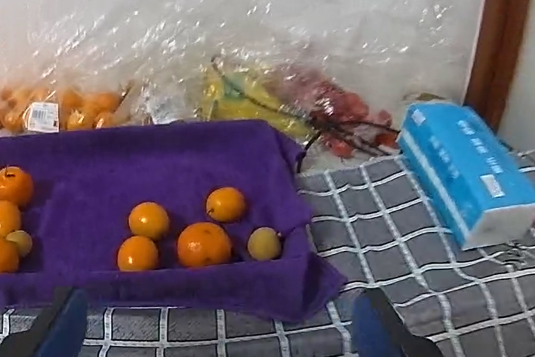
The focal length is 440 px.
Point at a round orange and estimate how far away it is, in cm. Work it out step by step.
Location: (201, 245)
Edges: (177, 247), (229, 240)
Size in the image = sqrt((229 - 177)^2 + (247 - 240)^2) = 52 px
True size ≈ 4.2 cm
Depth = focal length * true size / size in the image = 440 * 4.2 / 52 = 35.5 cm
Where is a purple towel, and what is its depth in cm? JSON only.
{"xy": [91, 178], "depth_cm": 45.0}
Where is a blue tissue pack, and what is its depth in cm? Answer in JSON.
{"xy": [479, 194], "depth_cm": 32.9}
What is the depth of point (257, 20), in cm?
45.7
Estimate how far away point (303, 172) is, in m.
0.450
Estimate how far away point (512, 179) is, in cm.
34.3
